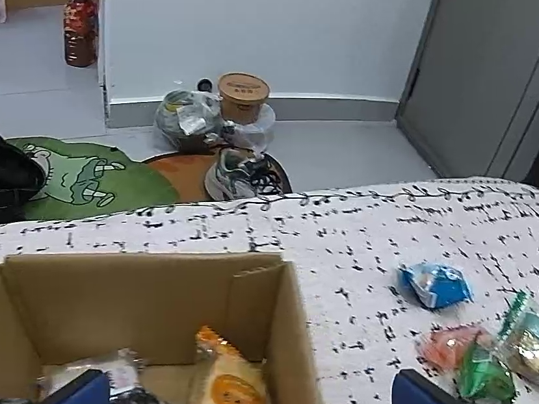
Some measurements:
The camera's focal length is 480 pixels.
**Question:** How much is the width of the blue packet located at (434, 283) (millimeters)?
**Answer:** 38mm

